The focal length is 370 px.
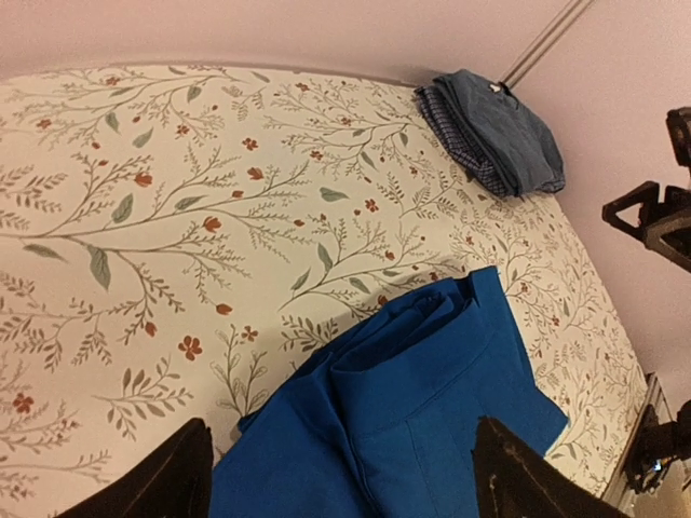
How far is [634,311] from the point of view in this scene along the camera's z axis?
0.599 meters

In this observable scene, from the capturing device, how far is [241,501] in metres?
0.167

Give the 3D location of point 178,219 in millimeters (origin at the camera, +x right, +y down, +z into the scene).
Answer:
(-133, -28, 279)

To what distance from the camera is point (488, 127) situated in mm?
511

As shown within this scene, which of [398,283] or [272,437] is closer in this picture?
[272,437]

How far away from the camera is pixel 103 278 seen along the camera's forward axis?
8.94 inches

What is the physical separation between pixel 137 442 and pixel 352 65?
55.9cm

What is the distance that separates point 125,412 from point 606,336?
0.681m

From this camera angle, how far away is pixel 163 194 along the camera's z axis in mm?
283

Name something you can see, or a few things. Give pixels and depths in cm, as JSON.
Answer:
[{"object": "garment", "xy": [432, 410], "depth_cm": 23.5}]

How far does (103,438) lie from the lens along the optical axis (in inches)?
7.02

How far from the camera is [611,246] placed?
0.626 meters

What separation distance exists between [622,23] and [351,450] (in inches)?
33.84

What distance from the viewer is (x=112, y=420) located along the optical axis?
0.614 feet

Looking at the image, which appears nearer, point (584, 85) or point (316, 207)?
point (316, 207)

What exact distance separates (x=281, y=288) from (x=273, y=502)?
6.46 inches

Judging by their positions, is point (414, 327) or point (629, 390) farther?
point (629, 390)

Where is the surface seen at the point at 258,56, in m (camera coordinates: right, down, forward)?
(-0.112, -0.266, 0.438)
